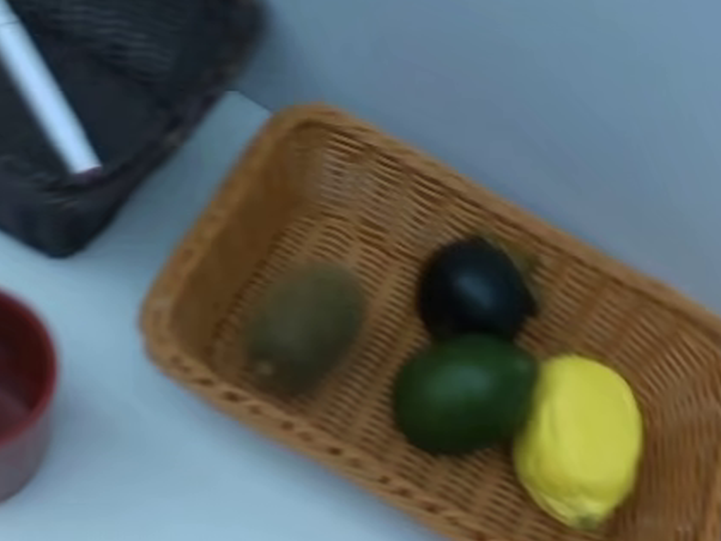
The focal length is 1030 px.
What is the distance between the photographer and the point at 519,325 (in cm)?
56.1

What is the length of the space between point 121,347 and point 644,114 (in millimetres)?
299

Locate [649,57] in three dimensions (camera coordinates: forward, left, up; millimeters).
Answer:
(512, -138, 102)

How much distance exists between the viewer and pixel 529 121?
577mm

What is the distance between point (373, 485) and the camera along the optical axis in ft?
1.582

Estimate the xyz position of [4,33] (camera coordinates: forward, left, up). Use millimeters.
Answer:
(604, 210, 140)

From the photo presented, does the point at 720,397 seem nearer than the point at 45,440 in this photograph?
No

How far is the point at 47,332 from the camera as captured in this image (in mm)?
443

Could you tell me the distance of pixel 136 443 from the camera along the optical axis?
530 millimetres

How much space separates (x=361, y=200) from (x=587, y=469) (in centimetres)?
20.6

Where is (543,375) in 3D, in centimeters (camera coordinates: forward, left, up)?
(55.7, -9.7, -5.6)

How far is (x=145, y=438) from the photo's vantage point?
0.533 m

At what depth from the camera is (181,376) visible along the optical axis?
48.0 cm

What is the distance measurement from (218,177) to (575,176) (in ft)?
0.704

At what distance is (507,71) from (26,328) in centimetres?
28.2

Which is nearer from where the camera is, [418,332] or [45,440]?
[45,440]

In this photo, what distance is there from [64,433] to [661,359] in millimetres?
343

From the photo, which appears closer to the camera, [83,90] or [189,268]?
[189,268]

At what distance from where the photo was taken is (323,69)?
0.623 metres

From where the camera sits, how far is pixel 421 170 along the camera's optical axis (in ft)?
1.975

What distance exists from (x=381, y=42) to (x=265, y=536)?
277 mm
